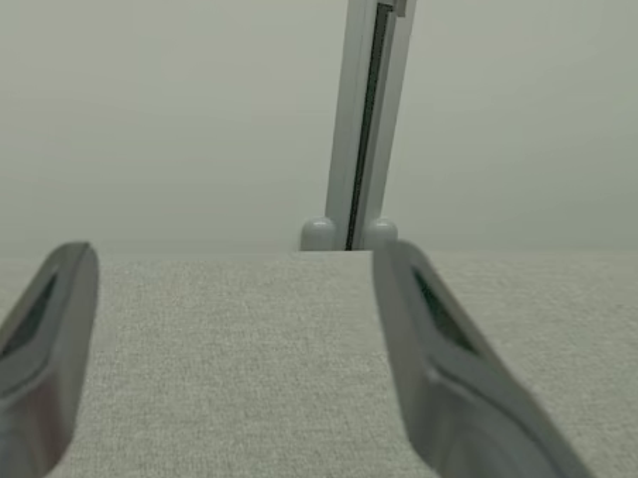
| distance camera to the spot at pixel x=633, y=301 | 43 cm. |
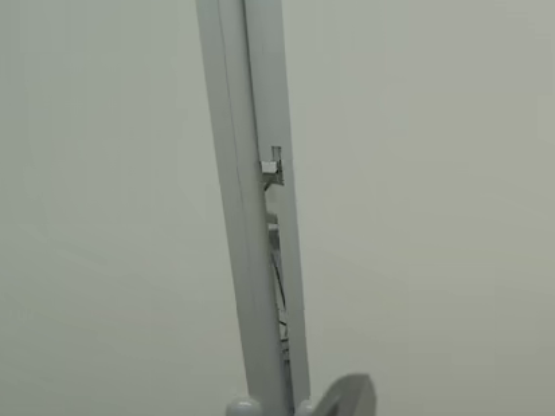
| distance camera to the spot at pixel x=324, y=369 | 68 cm. |
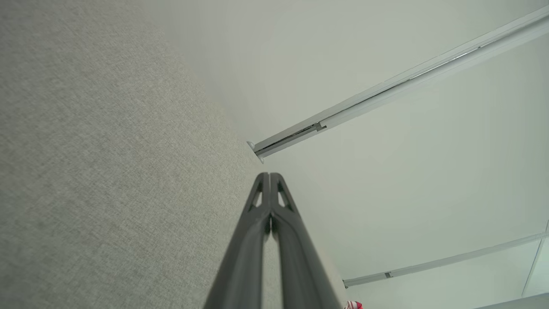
| distance camera to the spot at pixel x=300, y=25 | 56 cm. |
